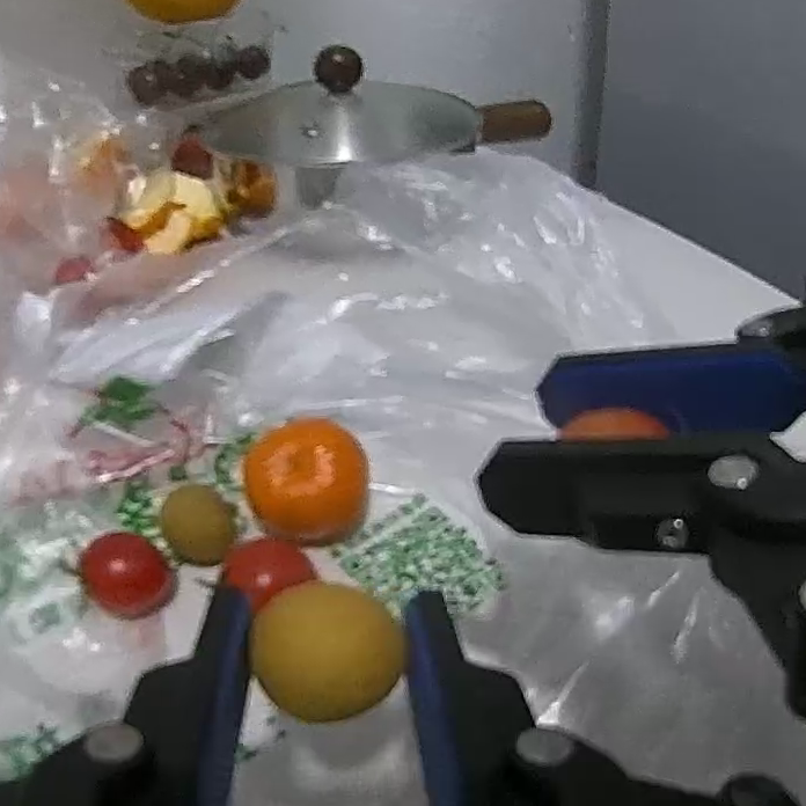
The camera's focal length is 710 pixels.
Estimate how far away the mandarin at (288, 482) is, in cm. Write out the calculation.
Physical span ≈ 4.1 cm
Endpoints: (242, 482), (369, 482)
Span in the image = 369 − 242 = 127 px
Depth = focal length × physical span ÷ span in the image = 710 × 4.1 ÷ 127 = 22.9 cm
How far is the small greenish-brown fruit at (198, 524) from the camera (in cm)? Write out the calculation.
Physical span ≈ 2.4 cm
Endpoints: (171, 552), (223, 499)
Span in the image = √((223 − 171)² + (552 − 499)²) = 74 px
Depth = focal length × physical span ÷ span in the image = 710 × 2.4 ÷ 74 = 23.0 cm
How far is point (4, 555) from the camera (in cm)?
22.3
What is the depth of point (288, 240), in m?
0.247
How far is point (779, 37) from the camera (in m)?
0.391
